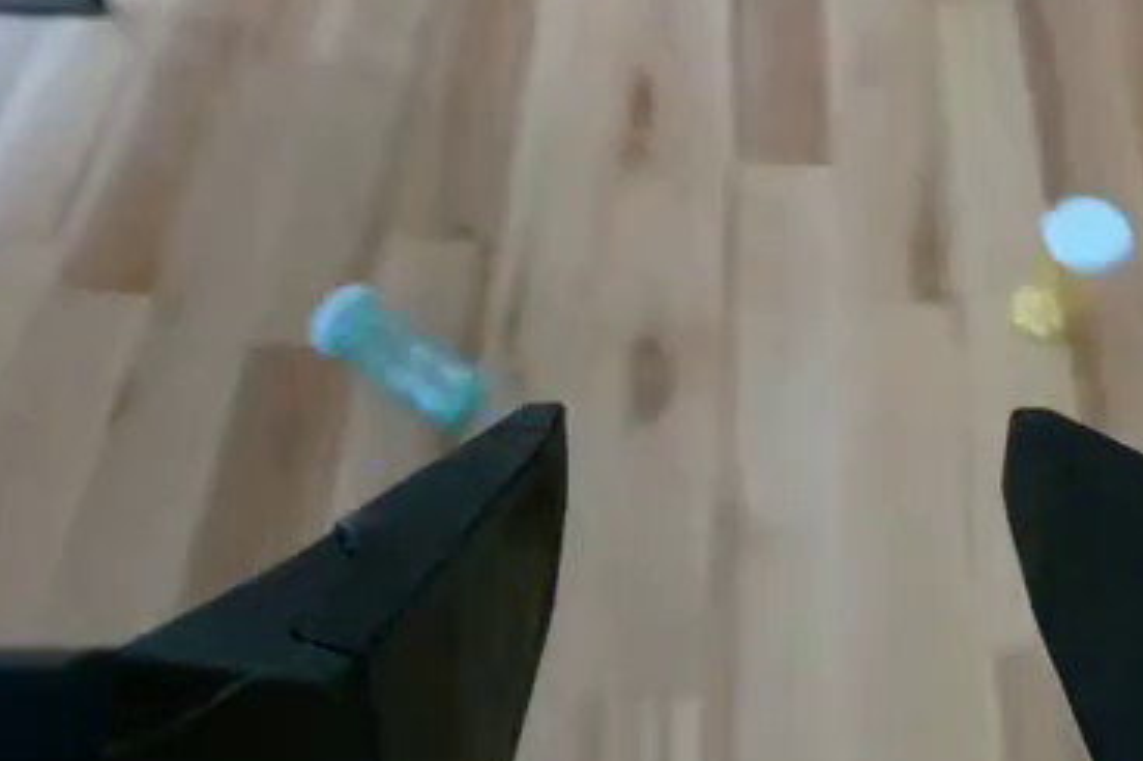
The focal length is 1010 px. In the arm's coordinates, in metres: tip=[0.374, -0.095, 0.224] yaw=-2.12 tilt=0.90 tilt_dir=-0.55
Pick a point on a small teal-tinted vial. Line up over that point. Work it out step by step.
Small teal-tinted vial: at (389, 361)
Going straight down, the gripper lands at: (744, 747)
Offset right in the picture: about -0.126 m
Offset up in the picture: about 0.124 m
Picture right, in the arm's axes = (cos(yaw), sin(yaw)) = (cos(-2.12), sin(-2.12)) = (-0.522, -0.853)
Picture up, in the arm's axes = (-sin(yaw), cos(yaw)) = (0.853, -0.522)
Move = offset right * picture right + offset up * picture up = -0.126 * (-0.522, -0.853) + 0.124 * (0.853, -0.522) = (0.172, 0.043) m
Target = tip + move = (0.374, -0.095) + (0.172, 0.043) = (0.546, -0.052) m
Length of the move = sqrt(0.172^2 + 0.043^2) = 0.177 m
Lined up before moving (within 0.02 m)? 0.177 >= 0.02, so no
